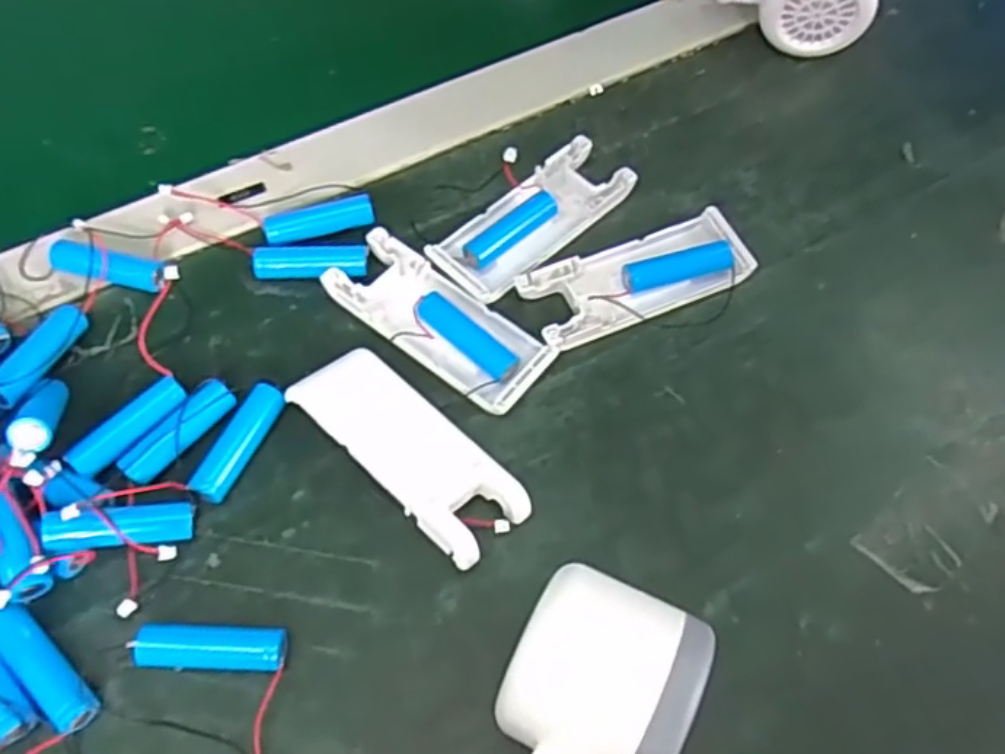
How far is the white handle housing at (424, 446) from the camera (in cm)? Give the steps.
Edge pixels: (296, 382), (478, 561)
Real size ≈ 10.3 cm
Size in pixels = √((478 - 296)² + (561 - 382)²) = 255 px
Focal length ≈ 810 px
Depth = focal length × real size / size in pixels = 810 × 10.3 / 255 = 32.7 cm
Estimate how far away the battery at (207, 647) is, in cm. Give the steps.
Edge pixels: (128, 645), (287, 651)
Real size ≈ 5.6 cm
Size in pixels = √((287 - 128)² + (651 - 645)²) = 159 px
Depth = focal length × real size / size in pixels = 810 × 5.6 / 159 = 28.5 cm
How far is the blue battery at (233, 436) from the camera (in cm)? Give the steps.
Edge pixels: (275, 386), (202, 497)
Real size ≈ 5.4 cm
Size in pixels = √((275 - 202)² + (497 - 386)²) = 133 px
Depth = focal length × real size / size in pixels = 810 × 5.4 / 133 = 32.9 cm
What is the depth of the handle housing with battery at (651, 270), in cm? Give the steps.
Edge pixels: (541, 333), (753, 255)
Real size ≈ 10.3 cm
Size in pixels = √((753 - 541)² + (333 - 255)²) = 226 px
Depth = focal length × real size / size in pixels = 810 × 10.3 / 226 = 36.9 cm
